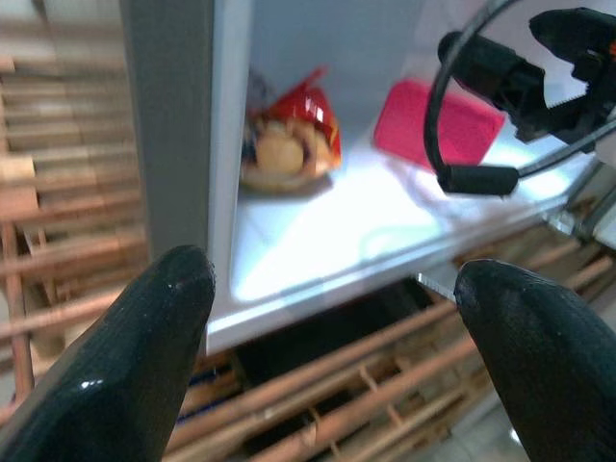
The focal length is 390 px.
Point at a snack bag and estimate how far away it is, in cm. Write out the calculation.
Location: (292, 139)
Edges: (276, 101), (298, 187)
Size in pixels = √((298 − 276)² + (187 − 101)²) = 89 px
Real size ≈ 5.9 cm
Depth = focal length × real size / size in pixels = 390 × 5.9 / 89 = 25.9 cm
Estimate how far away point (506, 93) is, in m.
0.228
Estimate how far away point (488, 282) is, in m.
0.087
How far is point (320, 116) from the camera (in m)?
0.258
